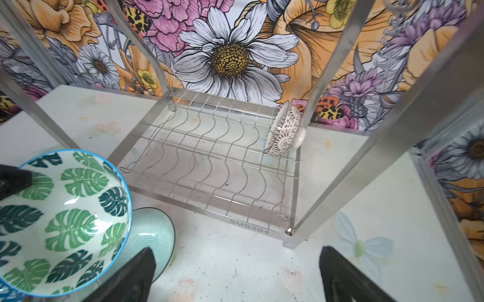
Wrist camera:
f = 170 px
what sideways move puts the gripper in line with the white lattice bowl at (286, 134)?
3.7 in to the right
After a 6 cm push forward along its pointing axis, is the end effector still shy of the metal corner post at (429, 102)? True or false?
false
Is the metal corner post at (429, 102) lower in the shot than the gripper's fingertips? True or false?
false
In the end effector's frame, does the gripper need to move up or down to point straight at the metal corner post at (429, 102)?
up
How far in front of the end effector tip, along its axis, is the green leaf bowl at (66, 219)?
3.3 in
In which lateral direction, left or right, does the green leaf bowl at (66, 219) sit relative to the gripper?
left
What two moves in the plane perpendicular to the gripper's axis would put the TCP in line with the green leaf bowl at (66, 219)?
7.6 in to the left / 2.2 in down
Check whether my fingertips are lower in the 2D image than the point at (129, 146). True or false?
true
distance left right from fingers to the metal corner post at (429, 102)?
3.8 in to the right
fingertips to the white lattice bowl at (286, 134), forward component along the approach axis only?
9.3 in
